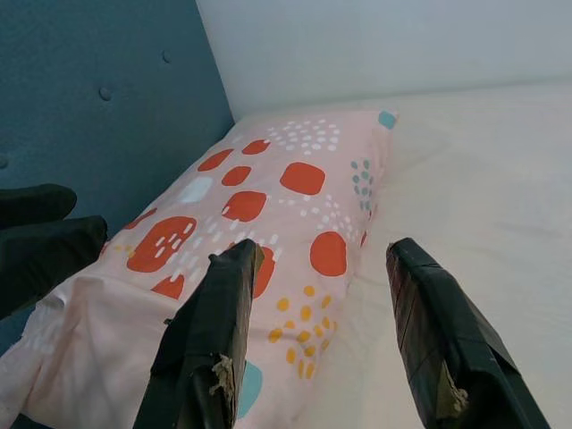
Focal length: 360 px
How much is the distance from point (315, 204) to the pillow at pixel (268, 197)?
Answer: 60 mm
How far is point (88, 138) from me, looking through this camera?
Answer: 551 mm
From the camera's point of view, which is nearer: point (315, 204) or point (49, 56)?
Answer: Point (315, 204)
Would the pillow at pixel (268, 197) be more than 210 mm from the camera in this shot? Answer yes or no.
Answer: Yes
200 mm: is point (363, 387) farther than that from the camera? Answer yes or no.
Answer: Yes
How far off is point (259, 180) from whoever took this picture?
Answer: 476 mm
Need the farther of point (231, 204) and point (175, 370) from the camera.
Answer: Point (231, 204)
